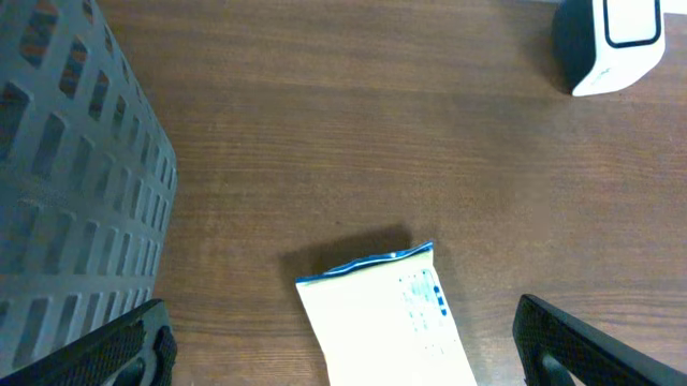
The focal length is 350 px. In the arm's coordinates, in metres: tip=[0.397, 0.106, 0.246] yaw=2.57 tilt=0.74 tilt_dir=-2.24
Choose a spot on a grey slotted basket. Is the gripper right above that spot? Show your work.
Grey slotted basket: at (64, 171)
Where the gripper would land: (318, 300)
Gap right in the image ≈ -0.128 m
Gap up in the image ≈ 0.060 m
Image right, in the arm's axes = (cos(yaw), sin(yaw)) = (cos(2.57), sin(2.57)) = (-0.841, 0.541)
Image up, in the arm's axes = (-sin(yaw), cos(yaw)) = (-0.541, -0.841)
Move = gap right × image right + gap up × image up = -0.128 × (-0.841, 0.541) + 0.060 × (-0.541, -0.841) = (0.075, -0.120) m
New position = tip + move = (0.397, 0.106) + (0.075, -0.120) = (0.472, -0.014) m
Distance to move = √(0.075² + (-0.120)²) = 0.142 m
Lined up (within 0.02 m)? 0.142 ≥ 0.02, so no
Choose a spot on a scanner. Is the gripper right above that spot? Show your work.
Scanner: at (607, 43)
Where the gripper would land: (318, 300)
Gap right in the image ≈ 0.301 m
Gap up in the image ≈ 0.271 m
Image right, in the arm's axes = (cos(yaw), sin(yaw)) = (cos(2.57), sin(2.57)) = (-0.841, 0.541)
Image up, in the arm's axes = (-sin(yaw), cos(yaw)) = (-0.541, -0.841)
Move = gap right × image right + gap up × image up = 0.301 × (-0.841, 0.541) + 0.271 × (-0.541, -0.841) = (-0.400, -0.065) m
New position = tip + move = (0.397, 0.106) + (-0.400, -0.065) = (-0.003, 0.041) m
Distance to move = √((-0.400)² + (-0.065)²) = 0.405 m
Lined up (within 0.02 m)? 0.405 ≥ 0.02, so no
